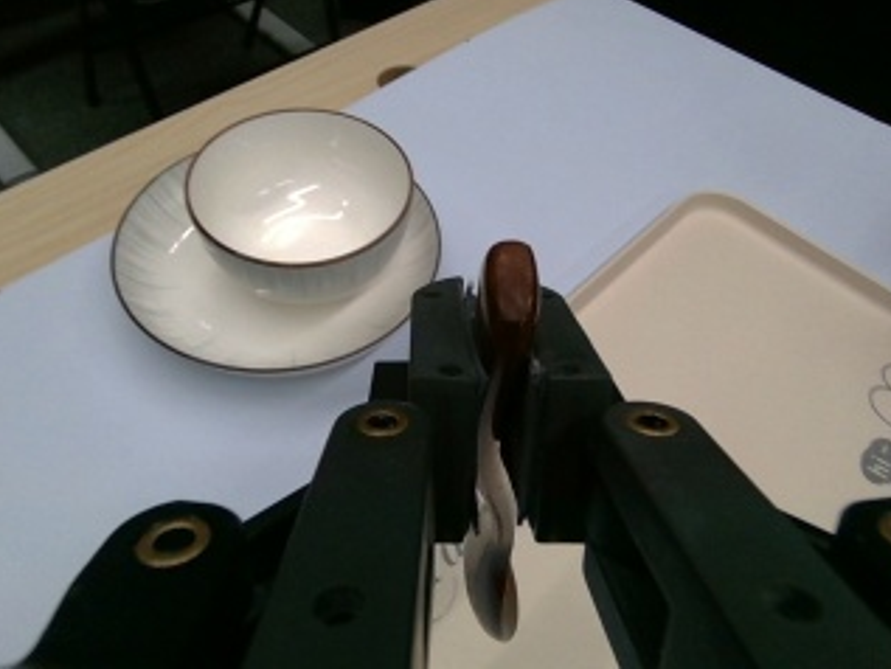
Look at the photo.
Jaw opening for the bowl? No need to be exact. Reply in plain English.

109 mm

